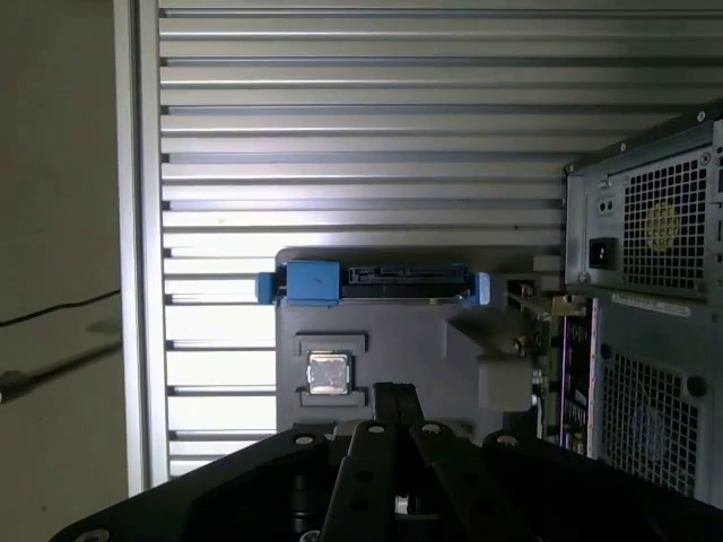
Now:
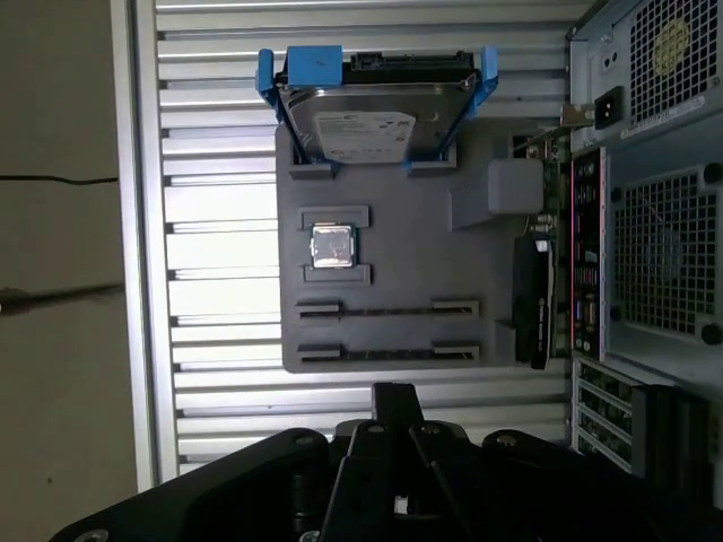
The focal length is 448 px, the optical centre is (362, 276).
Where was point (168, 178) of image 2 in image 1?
[169, 297]
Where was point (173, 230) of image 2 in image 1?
[173, 347]
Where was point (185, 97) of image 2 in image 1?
[188, 218]
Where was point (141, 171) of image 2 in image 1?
[143, 288]
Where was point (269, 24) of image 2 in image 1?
[272, 148]
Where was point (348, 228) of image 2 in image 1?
[344, 357]
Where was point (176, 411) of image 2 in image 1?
hidden
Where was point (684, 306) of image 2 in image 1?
hidden
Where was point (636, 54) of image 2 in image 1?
[630, 216]
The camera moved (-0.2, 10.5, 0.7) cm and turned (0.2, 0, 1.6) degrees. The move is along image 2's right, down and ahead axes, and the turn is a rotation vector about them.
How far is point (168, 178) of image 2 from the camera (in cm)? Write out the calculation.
Same point in image 1: (169, 297)
Lens distortion: small
Corrected for the turn = (169, 297) rotated by (-0.2, 0, -1.6) degrees = (170, 304)
Parallax in y = 304 − 178 = 126 px
Pixels from centre = 304 − 276 = 28 px
Depth = (focal length × move down − pixels from centre × move ahead) / parallax = (448 × 10.5 − 28 × 0.7) / 126 = (4704 − 19.6) / 126 = 4684.4 / 126 = 37.2 cm
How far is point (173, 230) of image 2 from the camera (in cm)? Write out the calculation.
Same point in image 1: (173, 347)
Lens distortion: small
Corrected for the turn = (173, 347) rotated by (-0.2, 0, -1.6) degrees = (175, 354)
Parallax in y = 354 − 230 = 124 px
Pixels from centre = 354 − 276 = 78 px
Depth = (focal length × move down − pixels from centre × move ahead) / parallax = (448 × 10.5 − 78 × 0.7) / 124 = (4704 − 54.6) / 124 = 4649.4 / 124 = 37.5 cm
